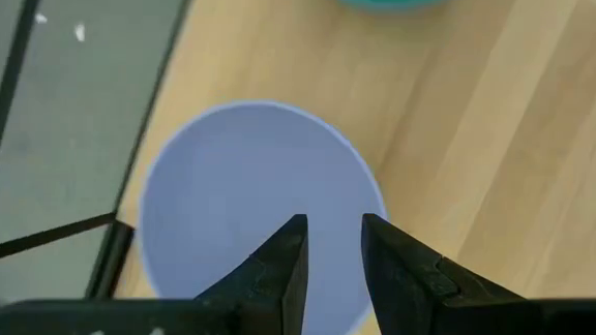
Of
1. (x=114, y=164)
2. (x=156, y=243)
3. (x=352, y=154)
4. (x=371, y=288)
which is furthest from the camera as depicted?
(x=114, y=164)

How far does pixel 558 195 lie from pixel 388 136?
0.164 m

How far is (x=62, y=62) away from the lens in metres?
1.246

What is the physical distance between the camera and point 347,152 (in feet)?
0.565

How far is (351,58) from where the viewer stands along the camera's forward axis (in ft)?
0.841

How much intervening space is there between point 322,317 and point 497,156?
20.9 centimetres

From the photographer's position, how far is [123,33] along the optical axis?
1192 mm

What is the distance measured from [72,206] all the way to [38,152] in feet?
0.788

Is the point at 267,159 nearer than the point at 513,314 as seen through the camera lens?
No

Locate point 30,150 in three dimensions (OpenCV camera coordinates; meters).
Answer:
(-1.018, -0.065, 1.305)

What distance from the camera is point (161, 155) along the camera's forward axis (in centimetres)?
19.3

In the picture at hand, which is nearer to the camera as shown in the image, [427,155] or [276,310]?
[276,310]

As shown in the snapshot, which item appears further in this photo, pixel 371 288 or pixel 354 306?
pixel 354 306

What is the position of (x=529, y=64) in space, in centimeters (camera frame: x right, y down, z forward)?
(19.6, -8.7, 27.5)

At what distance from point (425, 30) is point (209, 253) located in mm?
222

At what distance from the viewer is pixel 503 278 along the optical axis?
0.953ft

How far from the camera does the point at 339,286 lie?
0.191m

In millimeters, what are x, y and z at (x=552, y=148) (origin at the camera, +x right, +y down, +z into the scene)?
(218, -16, 276)

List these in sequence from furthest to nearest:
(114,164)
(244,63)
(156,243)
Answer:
(114,164) > (244,63) > (156,243)

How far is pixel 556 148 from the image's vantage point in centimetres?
27.6

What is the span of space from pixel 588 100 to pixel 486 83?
0.083 meters

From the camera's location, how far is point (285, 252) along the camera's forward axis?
7.5 cm

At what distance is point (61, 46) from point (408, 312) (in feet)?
5.039
